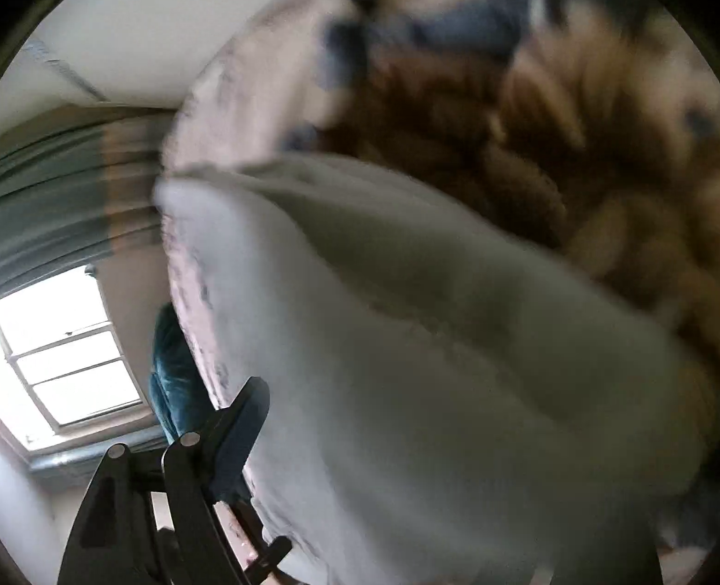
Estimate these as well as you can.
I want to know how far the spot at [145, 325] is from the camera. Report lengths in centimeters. Approx. 155cm.
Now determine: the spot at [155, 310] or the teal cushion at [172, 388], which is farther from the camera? The spot at [155, 310].
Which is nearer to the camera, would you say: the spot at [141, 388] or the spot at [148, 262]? The spot at [148, 262].
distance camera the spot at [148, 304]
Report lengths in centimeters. Approx. 151cm.
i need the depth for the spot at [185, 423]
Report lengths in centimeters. Approx. 88cm.
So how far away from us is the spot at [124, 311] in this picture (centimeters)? Approx. 139cm.
